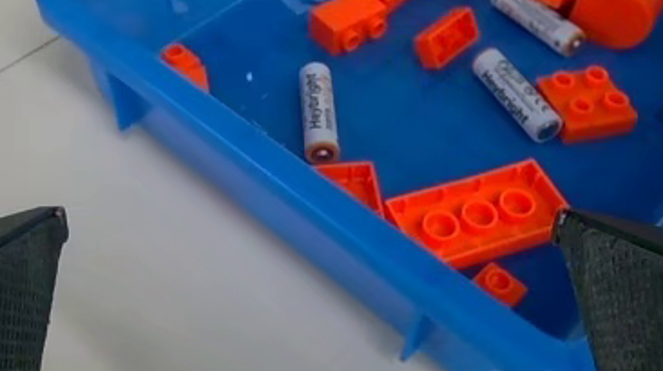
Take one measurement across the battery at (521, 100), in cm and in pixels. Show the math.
True span: about 4.5 cm
Opposite edges: (480, 53), (553, 136)
Apparent span = sqrt((553 - 480)^2 + (136 - 53)^2) = 111 px
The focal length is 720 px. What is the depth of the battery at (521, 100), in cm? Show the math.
Depth = focal length * true span / apparent span = 720 * 4.5 / 111 = 29.2 cm
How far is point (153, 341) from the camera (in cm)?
23.1
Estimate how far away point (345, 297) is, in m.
0.24
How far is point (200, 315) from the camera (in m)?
0.24
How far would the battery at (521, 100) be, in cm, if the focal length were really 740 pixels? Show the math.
Depth = focal length * true span / apparent span = 740 * 4.5 / 111 = 30.0 cm
